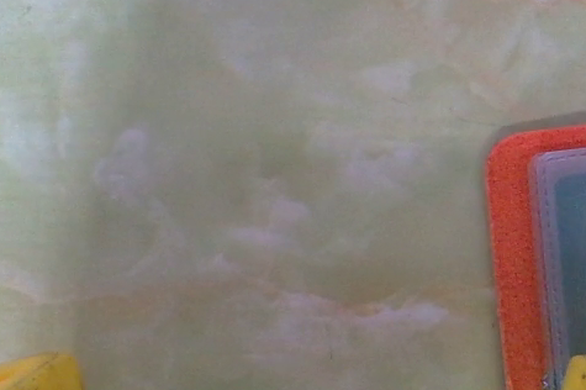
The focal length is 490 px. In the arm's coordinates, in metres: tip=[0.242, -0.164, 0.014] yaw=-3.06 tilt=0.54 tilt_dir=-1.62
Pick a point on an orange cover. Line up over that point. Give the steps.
Orange cover: at (524, 343)
Where the gripper would land: (319, 345)
Gap right in the image ≈ 0.042 m
Gap up in the image ≈ 0.001 m
Image right, in the arm's axes = (cos(yaw), sin(yaw)) = (cos(-3.06), sin(-3.06)) = (-0.997, -0.082)
Image up, in the arm's axes = (-sin(yaw), cos(yaw)) = (0.082, -0.997)
Move = gap right × image right + gap up × image up = 0.042 × (-0.997, -0.082) + 0.001 × (0.082, -0.997) = (-0.042, -0.004) m
New position = tip + move = (0.242, -0.164) + (-0.042, -0.004) = (0.200, -0.168) m
Distance to move = √((-0.042)² + (-0.004)²) = 0.042 m
Lined up before moving (within 0.02 m)? 0.042 ≥ 0.02, so no
